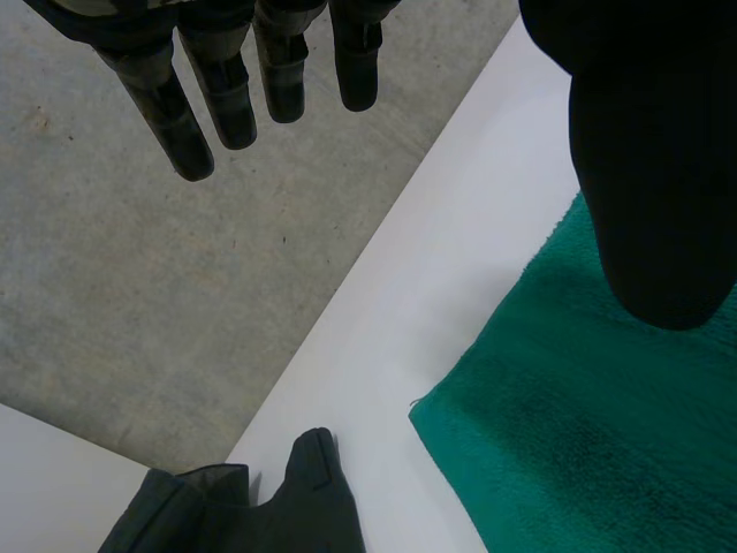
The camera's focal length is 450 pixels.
<question>what is distance of the spot at pixel column 506, row 142 to the camera</question>
<answer>The depth of the spot at pixel column 506, row 142 is 16.2 inches.</answer>
<question>Depth reading at the spot at pixel column 409, row 372?</question>
<answer>The image puts the spot at pixel column 409, row 372 at a depth of 12.7 inches.</answer>
<question>Out of the spot at pixel column 223, row 188 and the spot at pixel column 355, row 373, which one is the farther away?</question>
<answer>Between the spot at pixel column 223, row 188 and the spot at pixel column 355, row 373, the one lying at greater depth is the spot at pixel column 223, row 188.</answer>
<question>Length of the straight line joining the spot at pixel column 488, row 176 and the spot at pixel column 506, row 142?</question>
<answer>A straight line from the spot at pixel column 488, row 176 to the spot at pixel column 506, row 142 would be 1.6 inches long.</answer>
